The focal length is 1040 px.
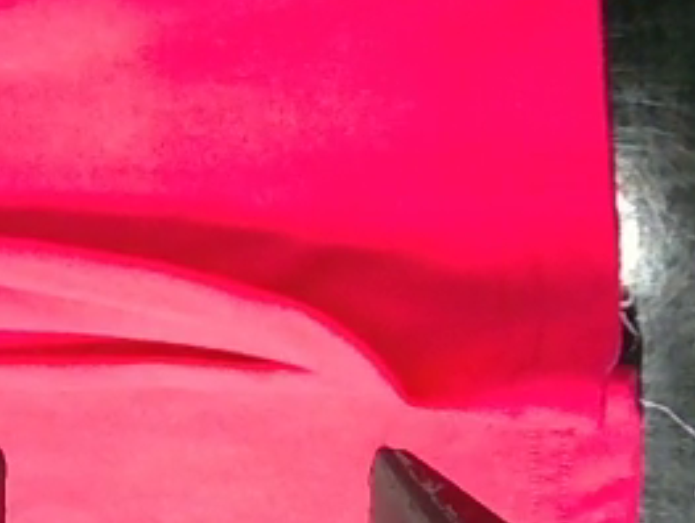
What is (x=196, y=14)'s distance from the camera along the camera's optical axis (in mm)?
206

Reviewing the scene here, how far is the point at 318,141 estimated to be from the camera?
212 millimetres

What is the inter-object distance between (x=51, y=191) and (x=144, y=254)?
2.6 centimetres

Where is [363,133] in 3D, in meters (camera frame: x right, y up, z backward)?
(0.003, 0.025, -0.209)

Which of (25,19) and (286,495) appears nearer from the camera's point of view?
(25,19)

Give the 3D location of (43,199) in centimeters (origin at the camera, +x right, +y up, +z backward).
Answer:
(-6.9, 1.4, -23.0)

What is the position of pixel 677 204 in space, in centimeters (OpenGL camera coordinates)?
(6.2, 1.0, -20.7)

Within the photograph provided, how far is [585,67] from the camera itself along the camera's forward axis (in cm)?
19.3

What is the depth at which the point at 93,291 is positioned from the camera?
0.228 metres

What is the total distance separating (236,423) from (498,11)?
0.114 meters

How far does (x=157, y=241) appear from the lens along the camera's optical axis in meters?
0.228

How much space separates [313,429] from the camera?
0.801 feet

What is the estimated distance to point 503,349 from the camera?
21.6 centimetres

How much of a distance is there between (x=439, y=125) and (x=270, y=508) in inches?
4.35

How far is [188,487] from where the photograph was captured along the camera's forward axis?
0.862 ft

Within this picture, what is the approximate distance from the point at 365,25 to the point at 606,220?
60 millimetres

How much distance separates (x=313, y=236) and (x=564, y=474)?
0.076m

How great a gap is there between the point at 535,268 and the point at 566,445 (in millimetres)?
41

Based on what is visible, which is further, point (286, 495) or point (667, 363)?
point (286, 495)

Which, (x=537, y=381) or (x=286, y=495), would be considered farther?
(x=286, y=495)

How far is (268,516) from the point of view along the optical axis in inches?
10.31
